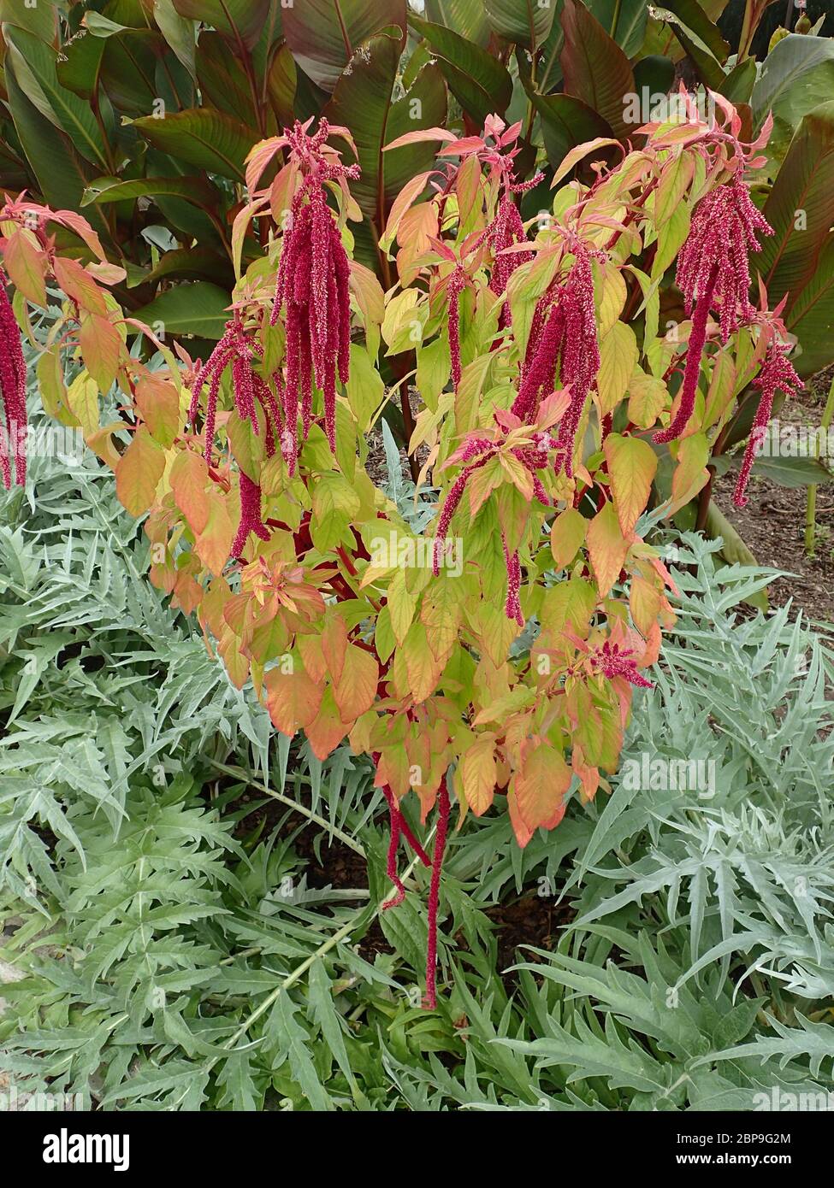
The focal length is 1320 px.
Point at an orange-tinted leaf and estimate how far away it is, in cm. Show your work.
Pixel: (541, 785)
Edges: (535, 828), (545, 743)
Size in pixels = sqrt((545 - 535)**2 + (828 - 743)**2) = 86 px
Real size ~ 8.9 cm
Distance = focal length * real size / size in pixels = 1320 * 8.9 / 86 = 136.6 cm
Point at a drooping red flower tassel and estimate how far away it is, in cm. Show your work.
Pixel: (313, 288)
Edges: (292, 471), (322, 119)
Size in pixels = sqrt((322 - 292)**2 + (471 - 119)**2) = 353 px
Real size ~ 30.2 cm
Distance = focal length * real size / size in pixels = 1320 * 30.2 / 353 = 112.9 cm
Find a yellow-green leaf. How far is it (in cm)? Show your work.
Pixel: (629, 477)
Edges: (629, 438), (630, 533)
Size in pixels = sqrt((630 - 629)**2 + (533 - 438)**2) = 95 px
Real size ~ 8.8 cm
Distance = focal length * real size / size in pixels = 1320 * 8.8 / 95 = 122.3 cm
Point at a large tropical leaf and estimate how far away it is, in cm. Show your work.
Pixel: (386, 124)
Edges: (378, 235), (386, 36)
Size in pixels = sqrt((386 - 378)**2 + (235 - 36)**2) = 199 px
Real size ~ 35.6 cm
Distance = focal length * real size / size in pixels = 1320 * 35.6 / 199 = 236.1 cm
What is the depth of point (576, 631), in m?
1.340
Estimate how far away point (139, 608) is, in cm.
210.5
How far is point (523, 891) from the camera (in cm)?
190.9
